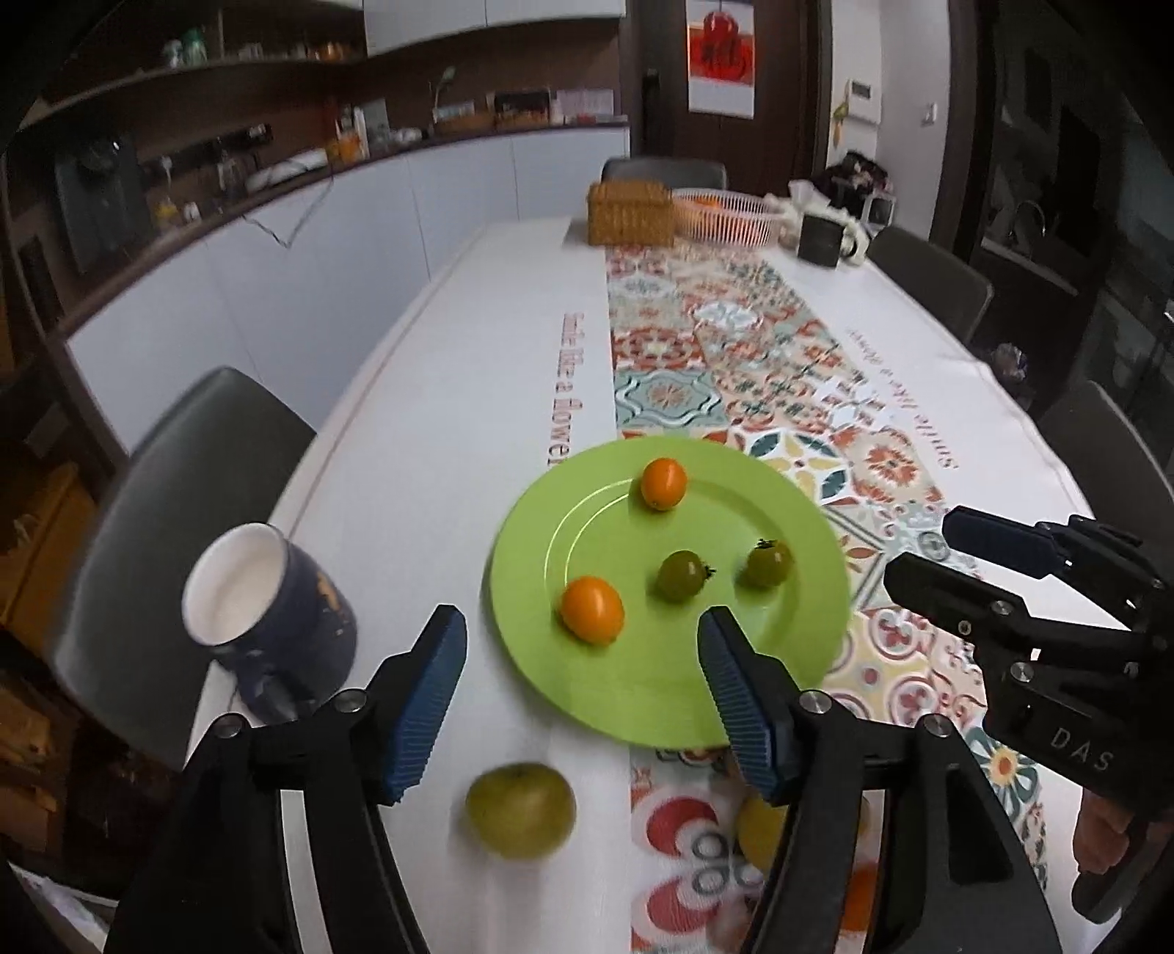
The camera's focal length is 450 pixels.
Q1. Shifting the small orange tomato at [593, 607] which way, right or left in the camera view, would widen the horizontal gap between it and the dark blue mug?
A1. Right

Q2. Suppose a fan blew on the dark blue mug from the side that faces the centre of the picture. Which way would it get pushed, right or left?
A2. Left

